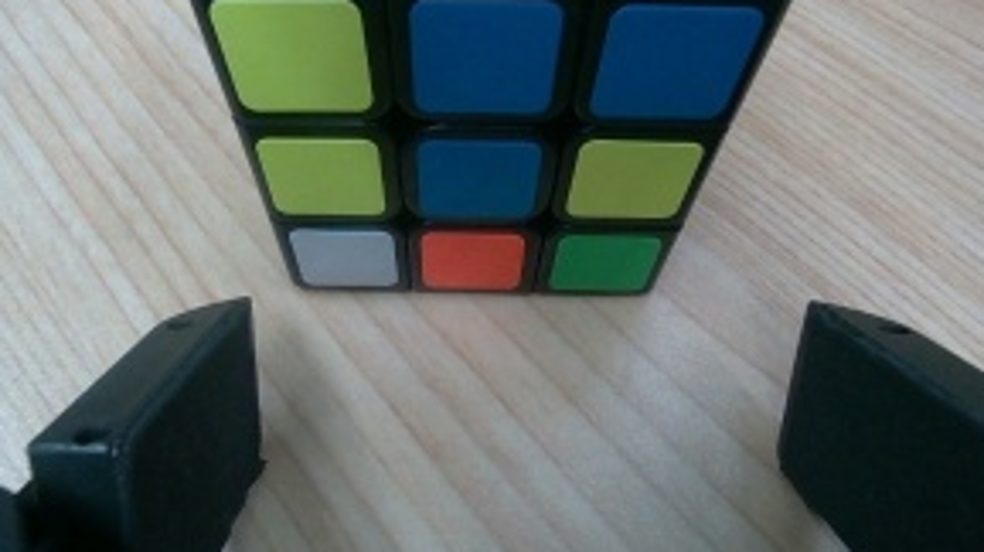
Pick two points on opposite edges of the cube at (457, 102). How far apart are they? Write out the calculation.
Real span ≈ 4.8 cm
Edge pixels: (229, 102), (740, 102)
Span in the image = 740 - 229 = 511 px
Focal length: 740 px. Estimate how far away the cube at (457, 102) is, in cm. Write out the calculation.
Distance = focal length * real span / span in the image = 740 * 4.8 / 511 = 7.0 cm
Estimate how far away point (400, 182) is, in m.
0.08
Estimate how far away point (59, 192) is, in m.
0.12
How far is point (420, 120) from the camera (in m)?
0.07
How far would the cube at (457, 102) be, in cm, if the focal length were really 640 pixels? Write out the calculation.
Distance = focal length * real span / span in the image = 640 * 4.8 / 511 = 6.0 cm
